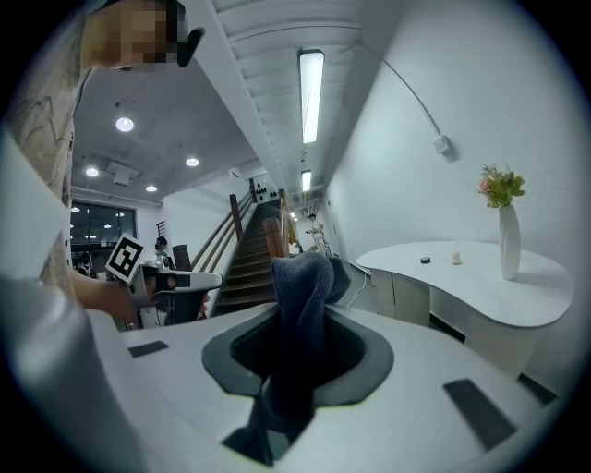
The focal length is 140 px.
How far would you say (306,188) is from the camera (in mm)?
3616

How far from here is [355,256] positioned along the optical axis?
2.784m

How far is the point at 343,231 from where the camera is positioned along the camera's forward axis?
10.606 feet

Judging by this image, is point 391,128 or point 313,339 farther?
point 391,128

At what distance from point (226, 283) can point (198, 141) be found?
4341 mm

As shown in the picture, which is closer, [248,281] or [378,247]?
[378,247]

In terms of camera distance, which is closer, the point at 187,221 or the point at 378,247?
the point at 378,247

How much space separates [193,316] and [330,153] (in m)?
3.212

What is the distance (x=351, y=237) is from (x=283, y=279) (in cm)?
292.9

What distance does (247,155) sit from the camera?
4901 millimetres

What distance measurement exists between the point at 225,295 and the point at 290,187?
10.729ft

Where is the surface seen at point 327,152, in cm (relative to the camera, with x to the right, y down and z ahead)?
(58.4, -175.0, 268.2)

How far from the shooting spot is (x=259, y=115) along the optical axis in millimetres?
1419

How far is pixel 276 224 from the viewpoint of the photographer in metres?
1.477

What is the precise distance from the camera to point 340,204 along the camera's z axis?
2.996 meters

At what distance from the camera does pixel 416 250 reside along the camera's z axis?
2.493 ft

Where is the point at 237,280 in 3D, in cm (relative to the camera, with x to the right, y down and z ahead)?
(-110.1, 79.6, 231.4)

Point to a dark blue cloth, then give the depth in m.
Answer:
(303,313), 0.085 m
